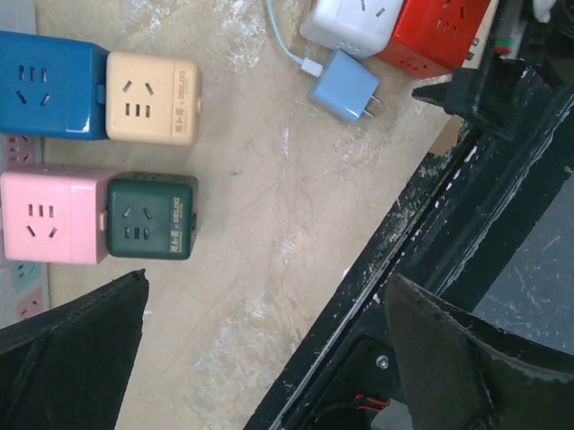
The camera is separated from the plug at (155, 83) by 24.9cm.
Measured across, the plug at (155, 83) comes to 5.8cm.
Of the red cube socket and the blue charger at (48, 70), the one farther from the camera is the red cube socket.
